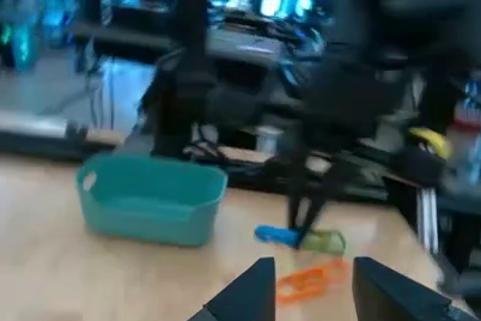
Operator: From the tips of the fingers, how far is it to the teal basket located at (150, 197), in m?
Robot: The distance from the fingertips to the teal basket located at (150, 197) is 0.411 m.
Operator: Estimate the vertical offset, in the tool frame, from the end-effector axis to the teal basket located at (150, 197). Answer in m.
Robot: In the tool frame, the vertical correction needed to align with the teal basket located at (150, 197) is 0.090 m down.
